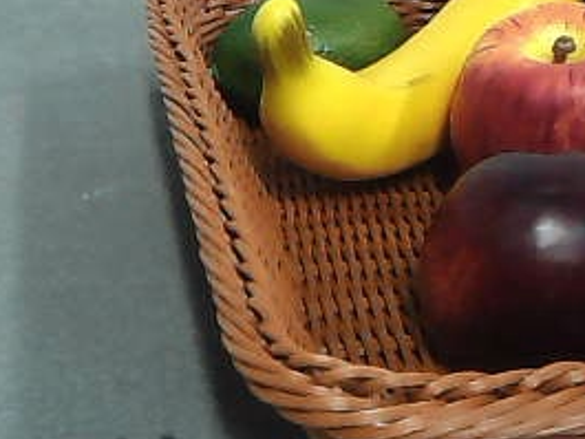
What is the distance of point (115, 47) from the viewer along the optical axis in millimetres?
527

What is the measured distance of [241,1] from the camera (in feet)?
1.435

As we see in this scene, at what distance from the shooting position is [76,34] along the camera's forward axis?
542 mm

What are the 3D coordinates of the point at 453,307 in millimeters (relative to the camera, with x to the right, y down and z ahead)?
(44, 24, 284)

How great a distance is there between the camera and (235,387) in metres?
0.308

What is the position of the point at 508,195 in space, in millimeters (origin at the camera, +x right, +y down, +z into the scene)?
(57, -6, 278)

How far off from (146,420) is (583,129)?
162 millimetres

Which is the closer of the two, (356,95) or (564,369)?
(564,369)

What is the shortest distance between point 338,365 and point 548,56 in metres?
0.165

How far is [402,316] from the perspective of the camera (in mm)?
326

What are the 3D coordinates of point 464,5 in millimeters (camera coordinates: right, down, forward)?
(66, -84, 407)

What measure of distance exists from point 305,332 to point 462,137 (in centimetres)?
9.7

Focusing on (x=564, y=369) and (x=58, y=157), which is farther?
(x=58, y=157)

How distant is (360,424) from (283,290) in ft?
0.299

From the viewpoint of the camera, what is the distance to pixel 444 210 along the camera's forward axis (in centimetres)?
29.5

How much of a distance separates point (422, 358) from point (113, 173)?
166mm

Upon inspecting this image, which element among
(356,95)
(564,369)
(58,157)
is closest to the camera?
(564,369)

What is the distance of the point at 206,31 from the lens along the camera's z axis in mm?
424

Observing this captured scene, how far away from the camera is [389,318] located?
0.324 metres

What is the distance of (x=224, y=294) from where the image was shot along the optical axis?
0.247 metres

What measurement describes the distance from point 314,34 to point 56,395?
0.180m

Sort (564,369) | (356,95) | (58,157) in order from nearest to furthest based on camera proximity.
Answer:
(564,369)
(356,95)
(58,157)
